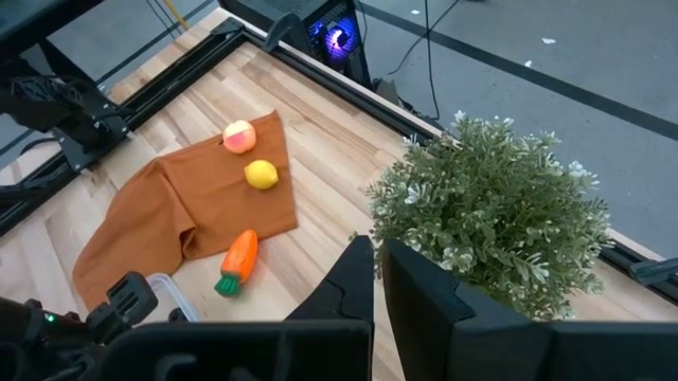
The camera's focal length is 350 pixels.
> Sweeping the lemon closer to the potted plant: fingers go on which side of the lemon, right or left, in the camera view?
Left
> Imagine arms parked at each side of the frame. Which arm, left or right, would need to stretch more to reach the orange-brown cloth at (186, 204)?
Right
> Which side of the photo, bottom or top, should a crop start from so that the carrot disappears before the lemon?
Bottom
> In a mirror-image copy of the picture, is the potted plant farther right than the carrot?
No
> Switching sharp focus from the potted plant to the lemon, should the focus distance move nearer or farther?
Farther
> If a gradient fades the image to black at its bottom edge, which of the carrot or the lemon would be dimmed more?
The carrot
